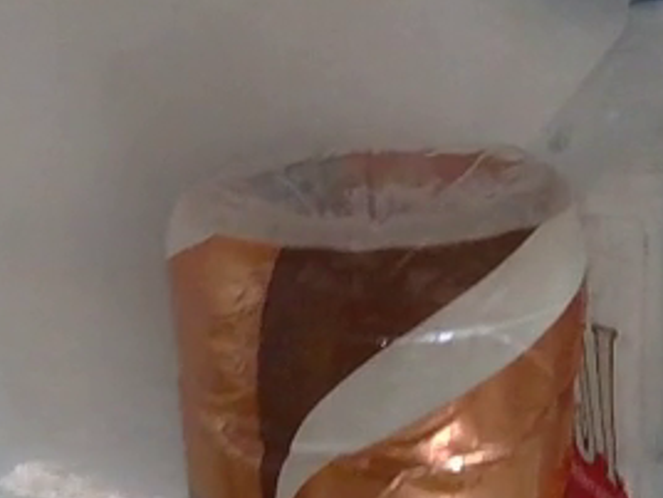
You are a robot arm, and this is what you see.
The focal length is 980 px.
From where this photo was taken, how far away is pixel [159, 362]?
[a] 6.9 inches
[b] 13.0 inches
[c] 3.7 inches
a

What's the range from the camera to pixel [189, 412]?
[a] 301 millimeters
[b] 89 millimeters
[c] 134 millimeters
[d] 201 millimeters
c

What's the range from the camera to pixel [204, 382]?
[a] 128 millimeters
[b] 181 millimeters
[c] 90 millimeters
a

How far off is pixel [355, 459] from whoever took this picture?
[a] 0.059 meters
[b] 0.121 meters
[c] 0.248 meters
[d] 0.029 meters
b

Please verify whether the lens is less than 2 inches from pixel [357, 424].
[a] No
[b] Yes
a

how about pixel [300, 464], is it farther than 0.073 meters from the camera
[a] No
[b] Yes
b

